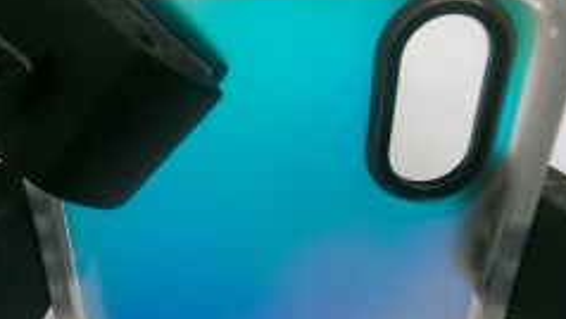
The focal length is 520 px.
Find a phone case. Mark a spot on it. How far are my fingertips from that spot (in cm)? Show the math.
Where the fingertips would meet: at (266, 220), depth: about 11.2 cm
Phone case: at (279, 298), depth: about 8.0 cm
Forward = object depth - fingertip depth = 8.0 - 11.2 = -3.2 cm
Right of the fingertips: about 0.0 cm
Down from the fingertips: about 1.0 cm
Total distance = sqrt(forward^2 + right^2 + down^2) = sqrt((-3.2)^2 + 0.0^2 + 1.0^2) = 3.4 cm
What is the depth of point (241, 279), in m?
0.08
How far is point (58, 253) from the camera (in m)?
0.08
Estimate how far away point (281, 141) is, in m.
0.07
